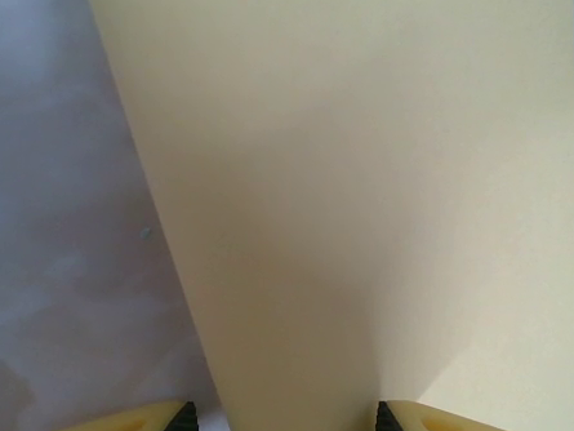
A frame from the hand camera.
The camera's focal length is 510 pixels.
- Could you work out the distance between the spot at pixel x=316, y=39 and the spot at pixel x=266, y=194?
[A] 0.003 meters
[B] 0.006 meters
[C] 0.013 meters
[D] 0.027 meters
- D
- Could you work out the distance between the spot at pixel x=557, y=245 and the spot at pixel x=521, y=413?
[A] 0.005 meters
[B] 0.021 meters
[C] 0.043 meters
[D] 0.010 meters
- C
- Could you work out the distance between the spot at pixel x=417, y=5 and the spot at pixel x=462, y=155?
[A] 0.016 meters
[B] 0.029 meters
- B
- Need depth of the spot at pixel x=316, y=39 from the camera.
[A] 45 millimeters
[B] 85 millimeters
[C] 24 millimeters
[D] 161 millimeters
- B
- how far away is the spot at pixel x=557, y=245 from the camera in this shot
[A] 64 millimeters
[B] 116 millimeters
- B
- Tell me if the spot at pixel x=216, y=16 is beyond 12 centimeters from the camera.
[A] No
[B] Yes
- A
